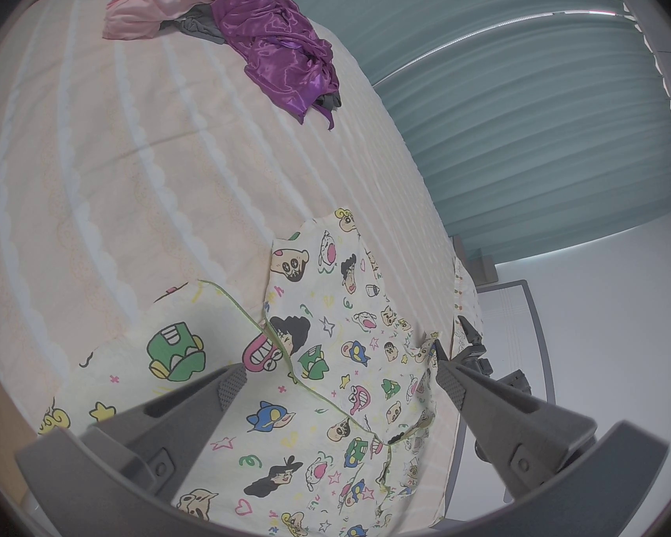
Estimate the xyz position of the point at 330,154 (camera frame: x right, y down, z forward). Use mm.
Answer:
(-11, -228, 374)

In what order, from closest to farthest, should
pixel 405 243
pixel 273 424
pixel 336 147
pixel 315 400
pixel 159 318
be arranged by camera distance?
pixel 159 318
pixel 273 424
pixel 315 400
pixel 336 147
pixel 405 243

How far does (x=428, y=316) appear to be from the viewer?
579 mm

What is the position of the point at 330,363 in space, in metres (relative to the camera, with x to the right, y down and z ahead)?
(-0.006, 0.122, 0.248)

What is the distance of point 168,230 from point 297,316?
15.1cm

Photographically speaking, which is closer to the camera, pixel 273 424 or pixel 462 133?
pixel 273 424

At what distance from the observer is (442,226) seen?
1.143m

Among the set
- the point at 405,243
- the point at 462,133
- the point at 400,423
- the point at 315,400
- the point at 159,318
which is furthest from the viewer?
the point at 462,133

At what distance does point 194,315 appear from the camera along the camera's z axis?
145 millimetres

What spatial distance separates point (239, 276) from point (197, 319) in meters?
0.063

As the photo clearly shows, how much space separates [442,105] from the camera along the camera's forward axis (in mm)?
976

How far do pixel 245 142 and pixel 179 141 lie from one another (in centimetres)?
8.9

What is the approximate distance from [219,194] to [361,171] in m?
0.361

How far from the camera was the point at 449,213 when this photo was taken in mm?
1407

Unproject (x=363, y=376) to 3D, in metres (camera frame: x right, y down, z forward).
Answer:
(0.041, 0.163, 0.283)

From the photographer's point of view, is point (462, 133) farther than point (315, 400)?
Yes

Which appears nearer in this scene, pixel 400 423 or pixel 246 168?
pixel 246 168

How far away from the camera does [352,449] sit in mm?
238

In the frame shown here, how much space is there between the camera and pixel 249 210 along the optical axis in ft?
0.722

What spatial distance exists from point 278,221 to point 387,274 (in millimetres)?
266

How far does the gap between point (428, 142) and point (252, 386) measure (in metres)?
1.555

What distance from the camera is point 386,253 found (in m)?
0.450

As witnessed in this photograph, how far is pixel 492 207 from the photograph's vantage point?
1.224 metres
